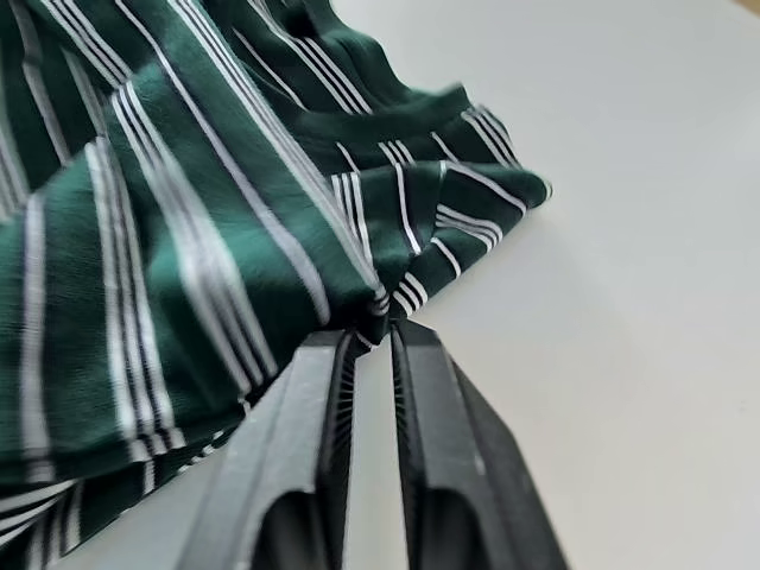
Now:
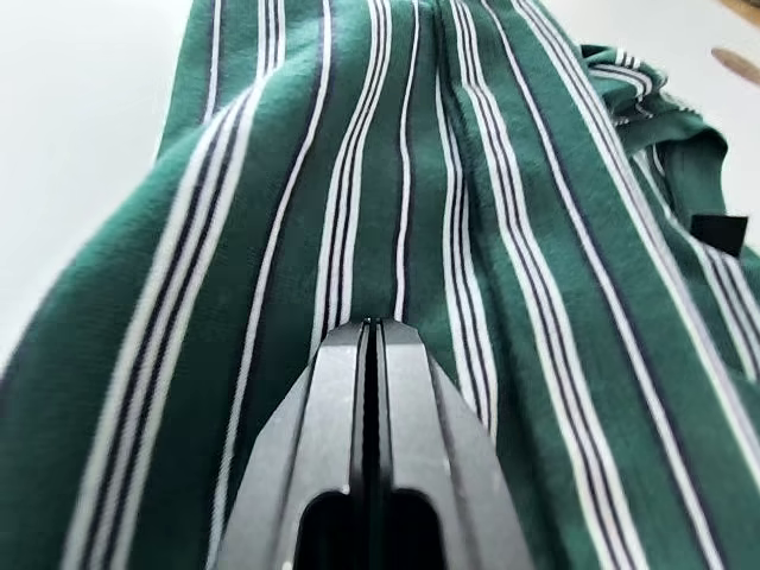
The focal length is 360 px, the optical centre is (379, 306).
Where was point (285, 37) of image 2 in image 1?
out of view
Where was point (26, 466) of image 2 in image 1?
out of view
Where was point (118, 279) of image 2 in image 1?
out of view
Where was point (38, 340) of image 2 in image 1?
out of view
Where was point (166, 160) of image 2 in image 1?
out of view
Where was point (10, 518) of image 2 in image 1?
out of view
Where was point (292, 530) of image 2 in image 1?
on the gripper
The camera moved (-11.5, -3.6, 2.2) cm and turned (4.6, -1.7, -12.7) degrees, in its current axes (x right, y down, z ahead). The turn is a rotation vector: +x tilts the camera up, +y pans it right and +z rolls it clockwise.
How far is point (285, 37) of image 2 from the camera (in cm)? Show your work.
In image 1: out of view, so can't triangulate
Depth by eye ≈ 12.7 cm
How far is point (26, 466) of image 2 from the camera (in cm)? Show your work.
In image 1: out of view, so can't triangulate
Depth by eye ≈ 5.7 cm
